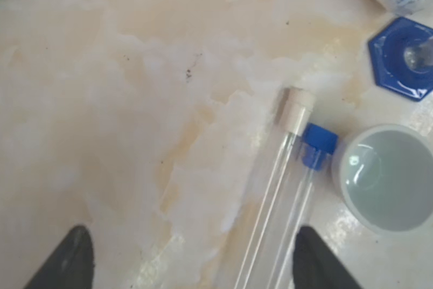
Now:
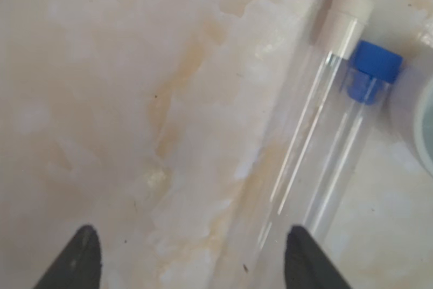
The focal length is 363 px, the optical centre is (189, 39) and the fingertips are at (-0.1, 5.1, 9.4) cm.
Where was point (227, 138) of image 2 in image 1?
[215, 197]
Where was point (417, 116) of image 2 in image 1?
[342, 173]
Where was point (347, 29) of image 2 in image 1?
[299, 114]
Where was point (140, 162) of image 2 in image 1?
[147, 216]
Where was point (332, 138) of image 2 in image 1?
[292, 198]
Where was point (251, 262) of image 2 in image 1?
out of view
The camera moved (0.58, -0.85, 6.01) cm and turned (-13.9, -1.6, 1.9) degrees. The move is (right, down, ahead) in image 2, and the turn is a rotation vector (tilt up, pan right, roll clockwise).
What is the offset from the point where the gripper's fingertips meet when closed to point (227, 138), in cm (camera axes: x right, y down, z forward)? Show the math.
In image 1: (215, 197)
Lens distortion: small, but non-square pixels can throw off triangulation
Depth by eye ≈ 15.1 cm
Right of the camera ≈ 1.6 cm
Down from the camera ≈ 3.9 cm
Offset = (right, down, depth) - fingertips = (1.6, 3.9, 15.1) - (-0.1, 5.1, 9.4) = (1.7, -1.2, 5.7) cm
Between the fingers? no
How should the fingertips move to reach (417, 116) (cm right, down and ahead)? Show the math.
In image 1: (342, 173)
Lens distortion: small
Without the rotation = (342, 173) rotated by (13.9, 1.6, -1.9) degrees = (348, 75)
Parallax in x = 348 - 417 = -69 px
Pixels from centre = 348 - 189 = 159 px
Depth = (focal length · move right - pixels from centre · move ahead) / parallax = (363 · 0.58 - 159 · 6.01) / (-69) = (210.54 - 955.59) / (-69) = -745.05 / (-69) = 10.8 cm
Right of the camera ≈ 6.8 cm
Down from the camera ≈ 2.1 cm
Offset = (right, down, depth) - fingertips = (6.8, 2.1, 10.8) - (-0.1, 5.1, 9.4) = (6.9, -3.0, 1.4) cm
Between the fingers? no
